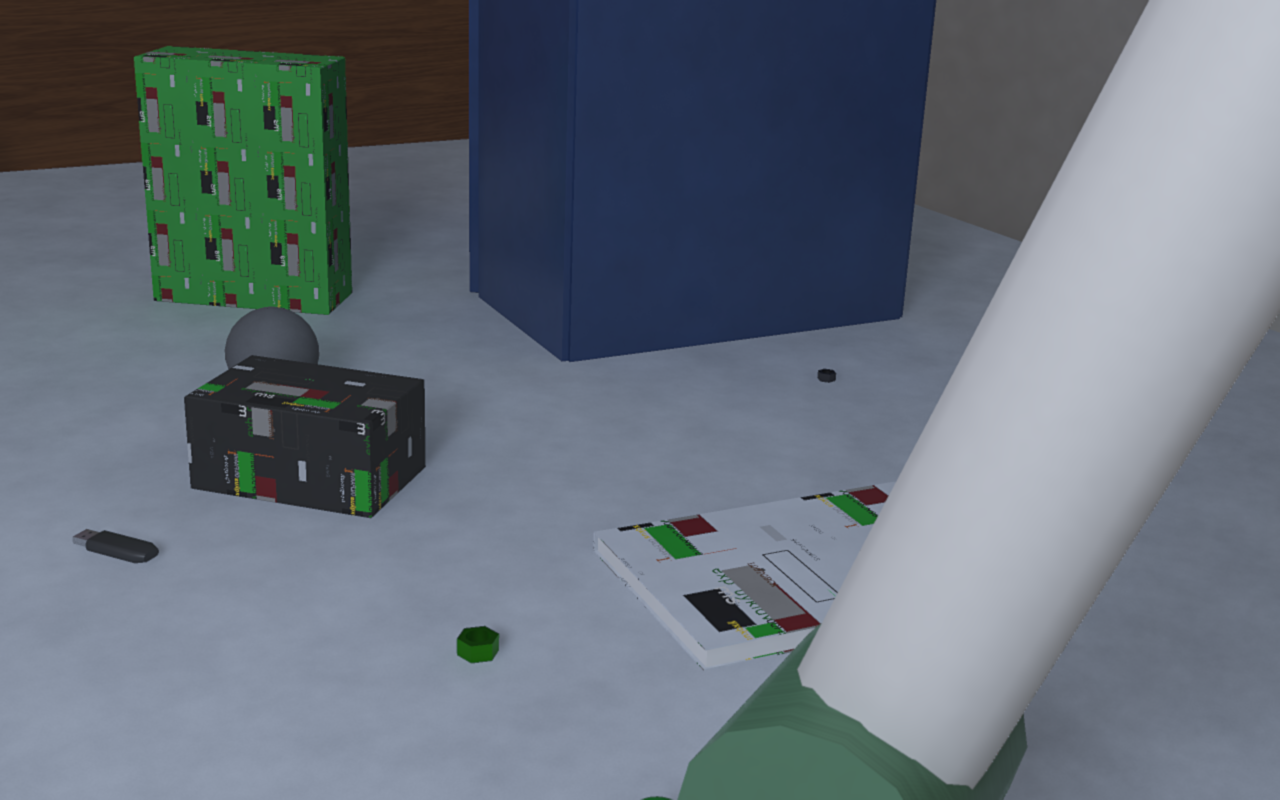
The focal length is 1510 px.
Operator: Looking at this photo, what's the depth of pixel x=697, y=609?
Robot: 804 mm
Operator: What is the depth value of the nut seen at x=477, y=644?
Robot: 767 mm
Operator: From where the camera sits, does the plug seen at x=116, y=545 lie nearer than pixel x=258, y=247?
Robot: yes
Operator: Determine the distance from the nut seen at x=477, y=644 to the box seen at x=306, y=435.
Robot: 214 mm
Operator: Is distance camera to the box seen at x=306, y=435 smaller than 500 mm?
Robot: no
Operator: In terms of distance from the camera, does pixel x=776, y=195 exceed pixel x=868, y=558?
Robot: yes
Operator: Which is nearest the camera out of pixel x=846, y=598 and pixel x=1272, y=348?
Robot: pixel x=846, y=598
